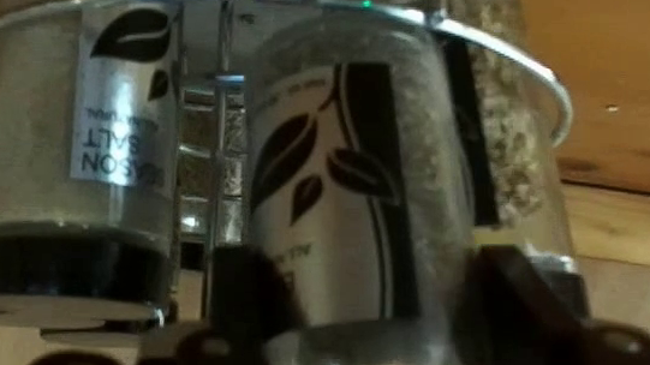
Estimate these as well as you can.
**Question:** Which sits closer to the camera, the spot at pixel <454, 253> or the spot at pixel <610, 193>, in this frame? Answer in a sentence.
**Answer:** Between the spot at pixel <454, 253> and the spot at pixel <610, 193>, the one that comes first in depth is the spot at pixel <454, 253>.

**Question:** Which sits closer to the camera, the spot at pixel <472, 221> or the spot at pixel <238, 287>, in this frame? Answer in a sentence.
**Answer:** Between the spot at pixel <472, 221> and the spot at pixel <238, 287>, the one that comes first in depth is the spot at pixel <238, 287>.

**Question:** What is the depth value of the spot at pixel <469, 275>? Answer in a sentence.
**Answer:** The distance from the camera to the spot at pixel <469, 275> is 15.9 cm.

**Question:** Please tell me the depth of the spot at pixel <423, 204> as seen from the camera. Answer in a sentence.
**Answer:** In this image, the depth of the spot at pixel <423, 204> is roughly 15.9 cm.

